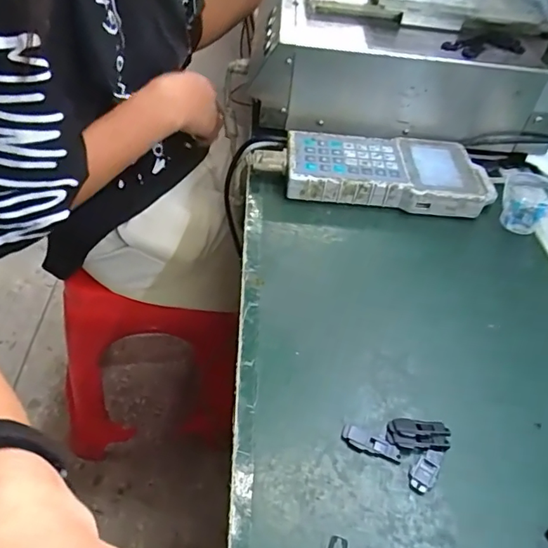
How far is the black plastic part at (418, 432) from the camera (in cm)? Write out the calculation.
Opposite edges: (386, 431), (450, 436)
Actual size: about 4.4 cm
Size in pixels = sqrt((450 - 386)^2 + (436 - 431)^2) = 64 px
Focal length: about 500 px
Distance = focal length * actual size / size in pixels = 500 * 4.4 / 64 = 34.4 cm
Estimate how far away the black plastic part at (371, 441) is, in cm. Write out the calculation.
Opposite edges: (341, 432), (400, 455)
Actual size: about 4.2 cm
Size in pixels = sqrt((400 - 341)^2 + (455 - 432)^2) = 63 px
Distance = focal length * actual size / size in pixels = 500 * 4.2 / 63 = 33.3 cm
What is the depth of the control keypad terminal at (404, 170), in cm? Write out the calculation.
Opposite edges: (287, 164), (493, 185)
Actual size: about 22.8 cm
Size in pixels = sqrt((493 - 287)^2 + (185 - 164)^2) = 207 px
Distance = focal length * actual size / size in pixels = 500 * 22.8 / 207 = 55.1 cm
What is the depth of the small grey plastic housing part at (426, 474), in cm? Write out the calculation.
Opposite edges: (432, 450), (418, 493)
Actual size: about 3.0 cm
Size in pixels = sqrt((432 - 418)^2 + (493 - 450)^2) = 45 px
Distance = focal length * actual size / size in pixels = 500 * 3.0 / 45 = 33.3 cm
